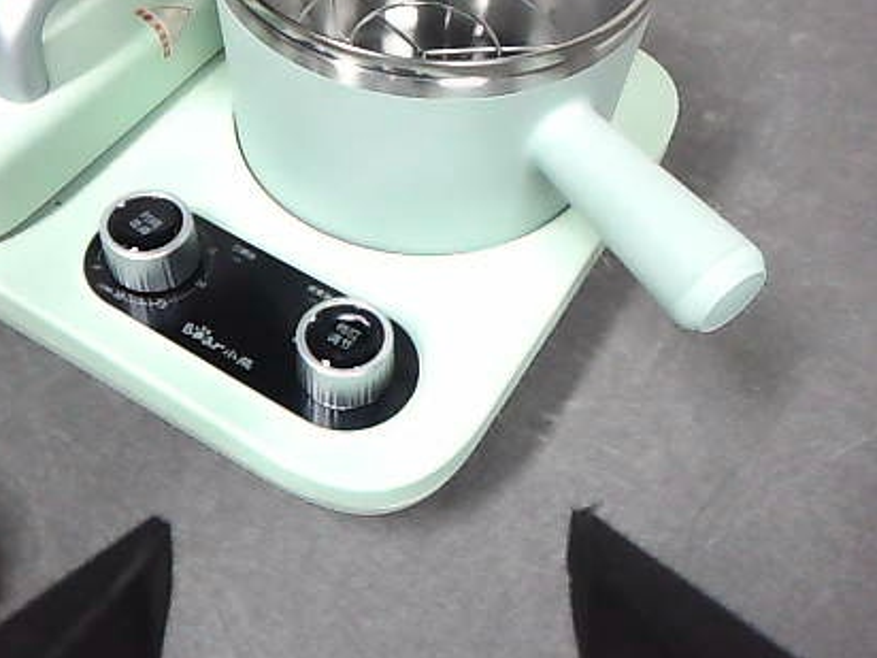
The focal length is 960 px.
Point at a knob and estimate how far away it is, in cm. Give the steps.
Position in the image: (150, 239)
Edges: (139, 195), (161, 290)
Size in the image = sqrt((161 - 139)^2 + (290 - 195)^2) = 98 px
Actual size: about 3.5 cm
Depth = focal length * actual size / size in the image = 960 * 3.5 / 98 = 34.3 cm
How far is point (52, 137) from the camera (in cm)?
35.7
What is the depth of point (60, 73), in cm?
36.2
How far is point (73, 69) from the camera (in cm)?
36.4
